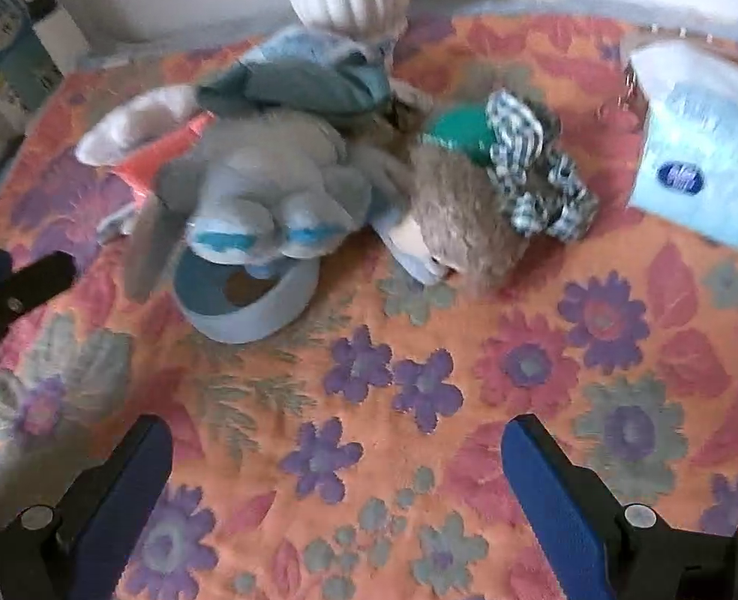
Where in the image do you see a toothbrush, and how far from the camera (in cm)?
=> I can't spot any toothbrush.
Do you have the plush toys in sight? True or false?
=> True
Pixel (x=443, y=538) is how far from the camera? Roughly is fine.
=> Approx. 14 centimeters
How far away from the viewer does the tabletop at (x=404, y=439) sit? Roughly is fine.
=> Approx. 16 centimeters
